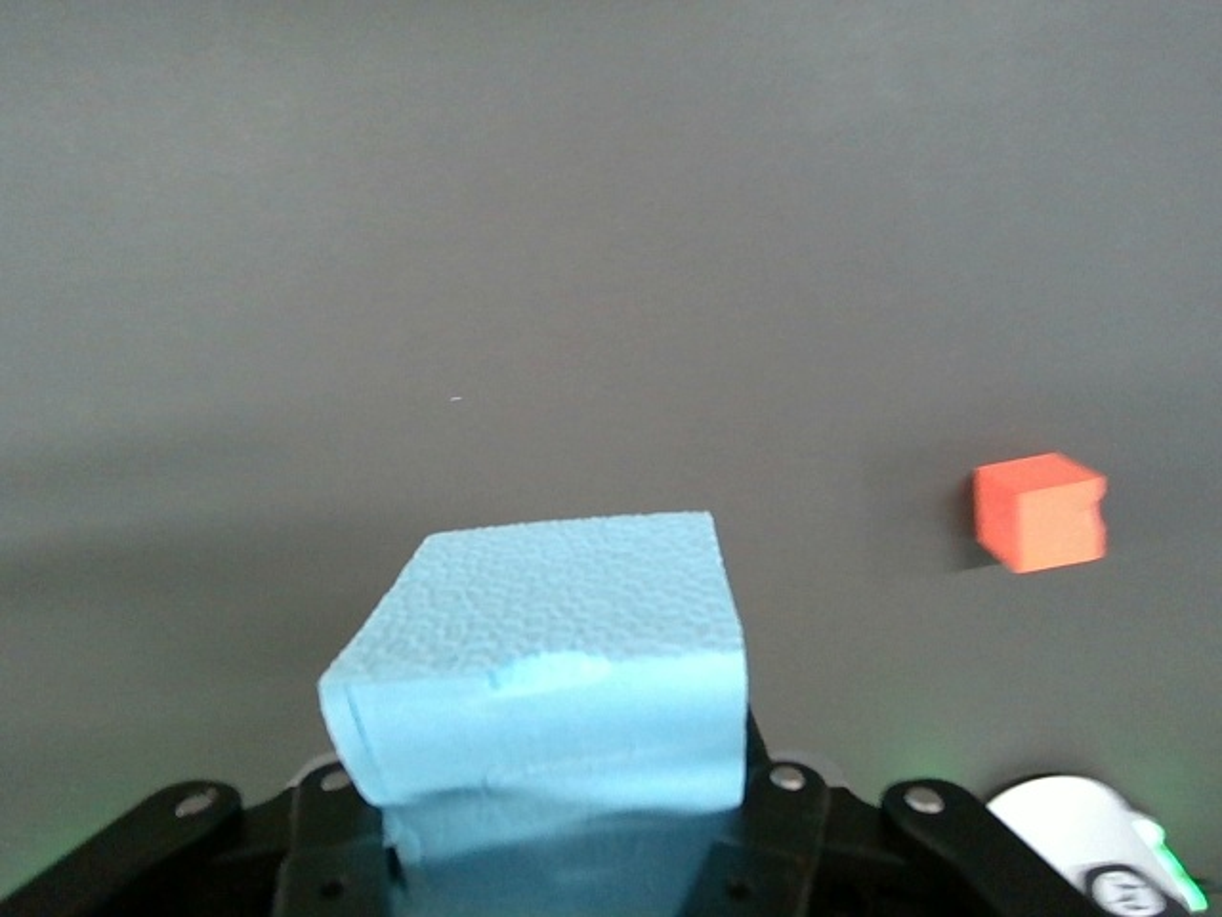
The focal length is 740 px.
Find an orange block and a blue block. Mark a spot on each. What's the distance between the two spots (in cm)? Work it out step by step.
Orange block: pixel (1035, 511), depth ≈ 51.2 cm
Blue block: pixel (552, 658), depth ≈ 10.6 cm
Offset in the image plane ≈ 30.2 cm
Depth offset = 51.2 - 10.6 = 40.6 cm
Total distance = sqrt(offset in the image plane^2 + depth offset^2) = sqrt(30.2^2 + 40.6^2) = 50.6 cm
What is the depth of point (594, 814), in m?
0.11
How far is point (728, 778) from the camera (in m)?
0.11
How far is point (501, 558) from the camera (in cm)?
14.8
